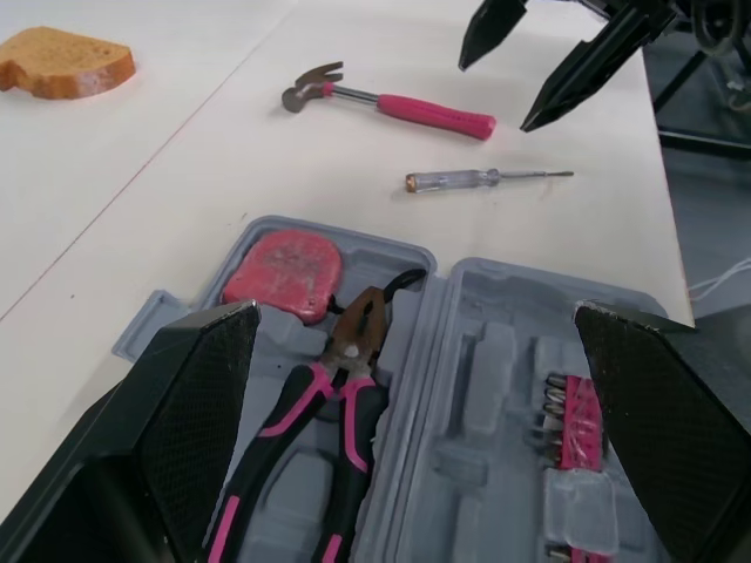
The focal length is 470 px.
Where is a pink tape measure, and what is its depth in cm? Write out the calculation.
Position in the image: (285, 272)
Opposite edges: (241, 260), (337, 285)
Size in the image = √((337 - 241)² + (285 - 260)²) = 99 px
Real size ≈ 5.9 cm
Distance = focal length · real size / size in the image = 470 · 5.9 / 99 = 28.0 cm
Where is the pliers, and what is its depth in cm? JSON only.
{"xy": [353, 365], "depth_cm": 23.2}
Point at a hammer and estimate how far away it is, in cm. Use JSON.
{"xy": [399, 110], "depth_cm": 39.5}
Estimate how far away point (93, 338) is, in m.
0.258
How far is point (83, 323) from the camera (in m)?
0.264
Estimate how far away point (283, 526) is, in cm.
19.1
